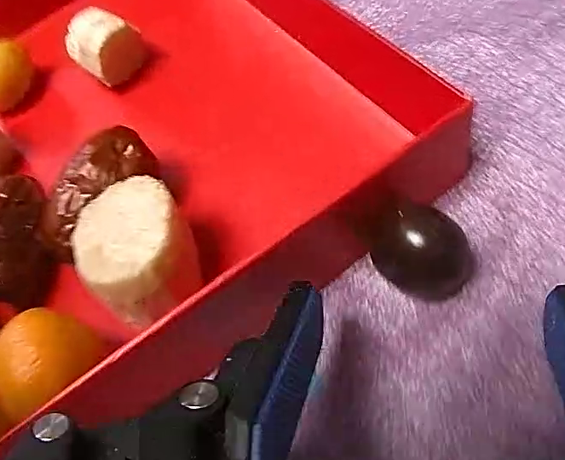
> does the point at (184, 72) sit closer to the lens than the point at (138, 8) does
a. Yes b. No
a.
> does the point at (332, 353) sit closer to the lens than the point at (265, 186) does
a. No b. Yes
b.
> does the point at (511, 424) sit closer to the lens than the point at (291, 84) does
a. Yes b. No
a.
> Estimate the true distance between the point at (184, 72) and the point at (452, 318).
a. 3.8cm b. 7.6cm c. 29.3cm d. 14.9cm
d.
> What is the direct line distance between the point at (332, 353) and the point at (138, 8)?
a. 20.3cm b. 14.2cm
a.
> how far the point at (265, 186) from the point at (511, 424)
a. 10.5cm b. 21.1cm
a.
